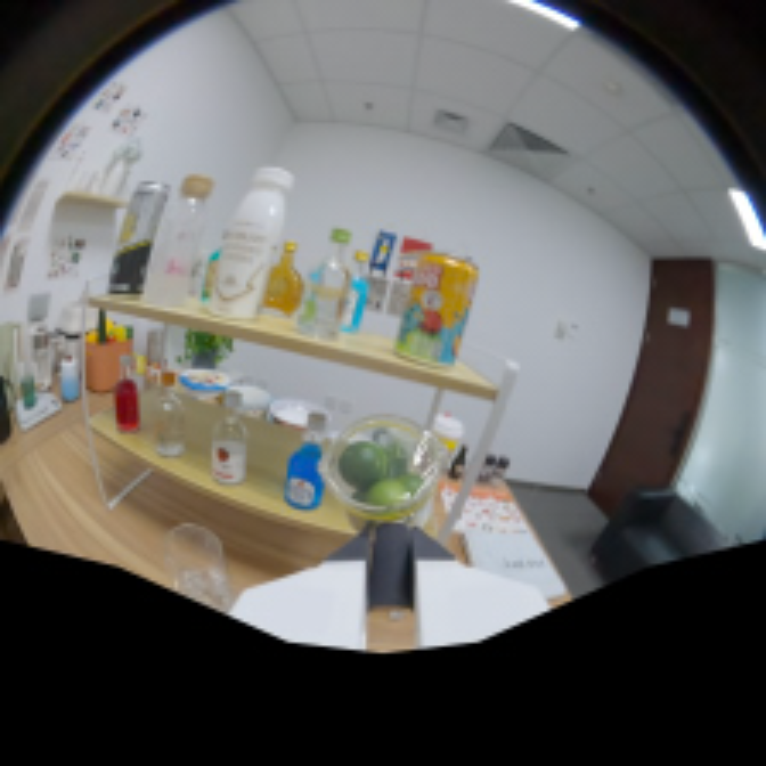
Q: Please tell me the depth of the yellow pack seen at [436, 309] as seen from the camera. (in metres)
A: I'd estimate 0.226 metres.
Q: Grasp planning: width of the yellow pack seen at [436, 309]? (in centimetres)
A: Approximately 5.0 centimetres.
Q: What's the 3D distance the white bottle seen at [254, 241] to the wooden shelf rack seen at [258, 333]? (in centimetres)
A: It's about 8.3 centimetres.
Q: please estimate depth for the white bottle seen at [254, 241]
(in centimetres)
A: Looks like 21.6 centimetres.
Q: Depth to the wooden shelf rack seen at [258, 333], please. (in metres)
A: Around 0.218 metres.
